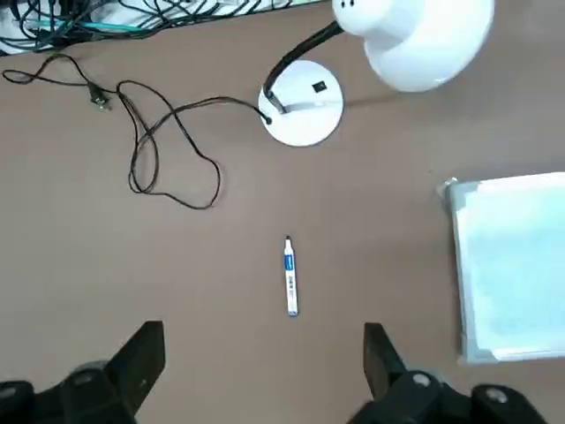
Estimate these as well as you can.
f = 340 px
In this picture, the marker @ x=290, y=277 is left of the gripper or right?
right
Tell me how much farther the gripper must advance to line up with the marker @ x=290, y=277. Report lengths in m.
0.42 m
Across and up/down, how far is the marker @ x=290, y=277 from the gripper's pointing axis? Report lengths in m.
right 0.01 m; down 0.11 m
